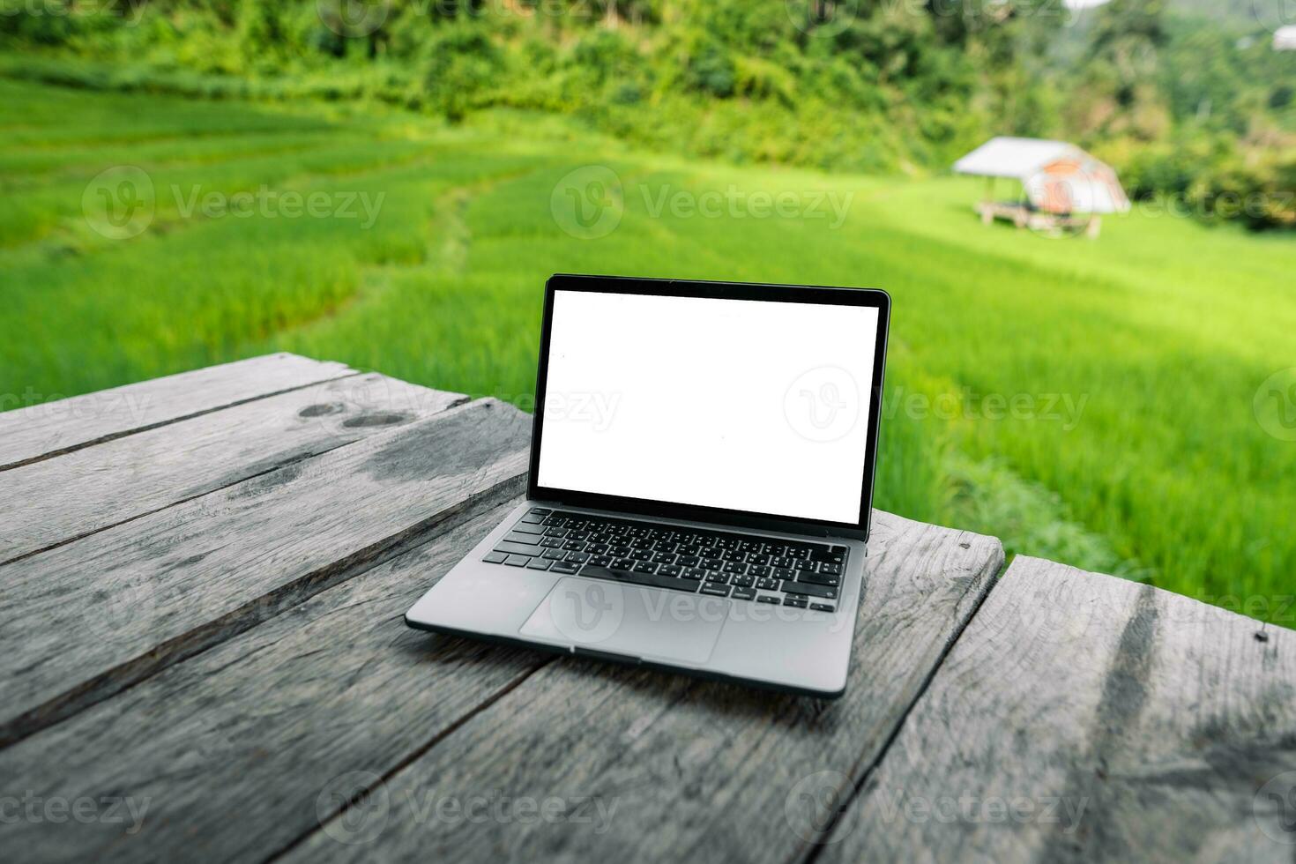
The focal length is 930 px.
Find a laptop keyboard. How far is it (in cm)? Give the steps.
Pixel: (677, 557)
Edge pixels: (495, 544), (840, 578)
Apparent span = sqrt((840 - 495)^2 + (578 - 544)^2) = 347 px
True span ≈ 25.4 cm
Depth = focal length * true span / apparent span = 930 * 25.4 / 347 = 68.1 cm
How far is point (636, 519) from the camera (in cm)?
74.6
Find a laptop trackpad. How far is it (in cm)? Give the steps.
Pixel: (629, 620)
Edge pixels: (532, 612), (722, 627)
Apparent span = sqrt((722 - 532)^2 + (627 - 612)^2) = 191 px
True span ≈ 12.4 cm
Depth = focal length * true span / apparent span = 930 * 12.4 / 191 = 60.4 cm
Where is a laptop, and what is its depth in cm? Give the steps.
Pixel: (689, 485)
Edge pixels: (550, 648), (852, 290)
Apparent span = sqrt((852 - 550)^2 + (648 - 290)^2) = 468 px
True span ≈ 36.6 cm
Depth = focal length * true span / apparent span = 930 * 36.6 / 468 = 72.7 cm
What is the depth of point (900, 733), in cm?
52.7
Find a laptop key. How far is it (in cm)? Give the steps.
Pixel: (637, 578)
Edge pixels: (554, 566), (696, 587)
Apparent span = sqrt((696 - 554)^2 + (587 - 566)^2) = 144 px
True span ≈ 10.1 cm
Depth = focal length * true span / apparent span = 930 * 10.1 / 144 = 65.2 cm
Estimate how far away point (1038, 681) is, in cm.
57.1
